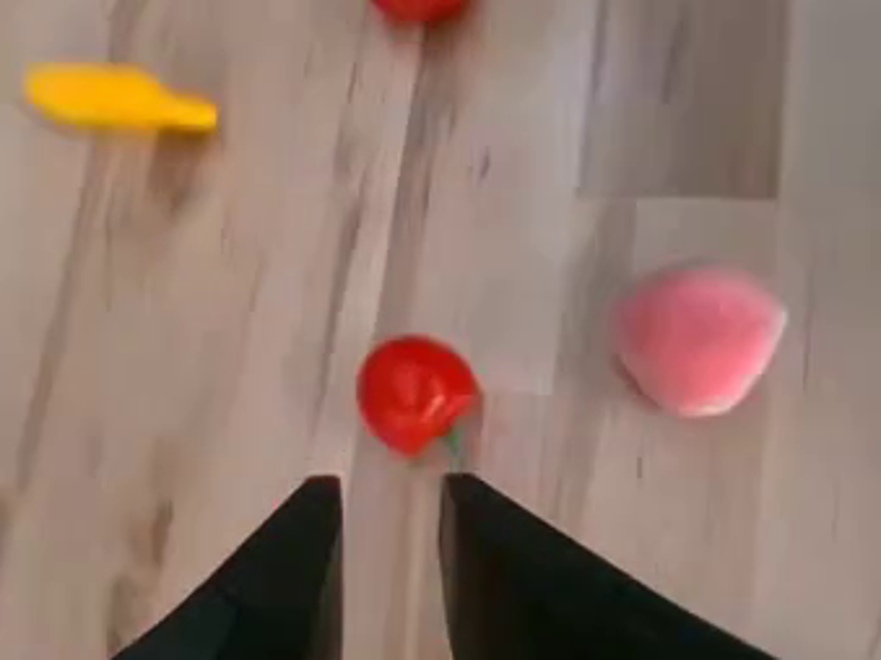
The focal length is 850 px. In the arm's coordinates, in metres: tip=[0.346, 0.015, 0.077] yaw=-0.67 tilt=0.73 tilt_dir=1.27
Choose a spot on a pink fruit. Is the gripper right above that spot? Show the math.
Pink fruit: pixel (700, 315)
Spot straight below the gripper: (486, 561)
Error right in the picture: about 0.045 m
Error up in the picture: about 0.042 m
Picture right, in the arm's axes = (cos(yaw), sin(yaw)) = (cos(-0.67), sin(-0.67)) = (0.784, -0.621)
Picture up, in the arm's axes = (-sin(yaw), cos(yaw)) = (0.621, 0.784)
Move = error right * picture right + error up * picture up = 0.045 * (0.784, -0.621) + 0.042 * (0.621, 0.784) = (0.061, 0.005) m
Goal = tip + move = (0.346, 0.015) + (0.061, 0.005) = (0.407, 0.020) m
Distance to move = sqrt(0.061^2 + 0.005^2) = 0.061 m
Lined up (within 0.02 m)? 0.061 >= 0.02, so no
